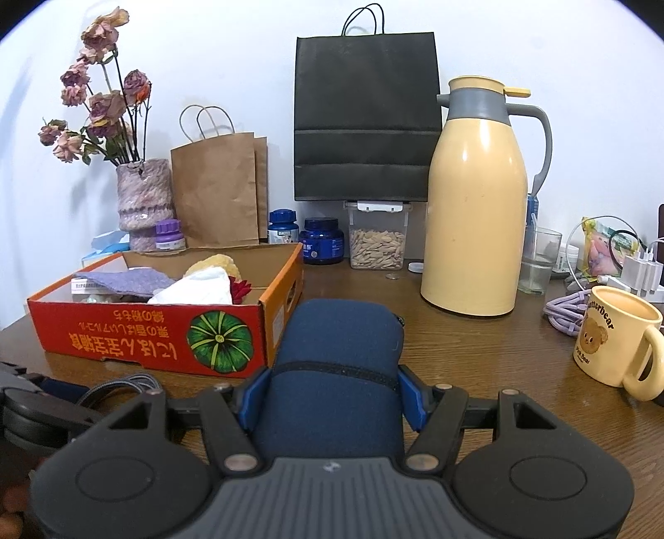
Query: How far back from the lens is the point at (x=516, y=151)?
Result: 30.0 cm
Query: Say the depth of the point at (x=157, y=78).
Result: 51.4 cm
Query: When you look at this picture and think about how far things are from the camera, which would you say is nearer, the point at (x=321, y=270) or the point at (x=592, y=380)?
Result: The point at (x=592, y=380)
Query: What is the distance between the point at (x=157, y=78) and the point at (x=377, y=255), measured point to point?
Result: 68.8 cm
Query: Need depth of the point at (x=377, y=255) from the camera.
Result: 54.3 cm
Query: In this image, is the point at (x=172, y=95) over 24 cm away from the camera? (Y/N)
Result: Y
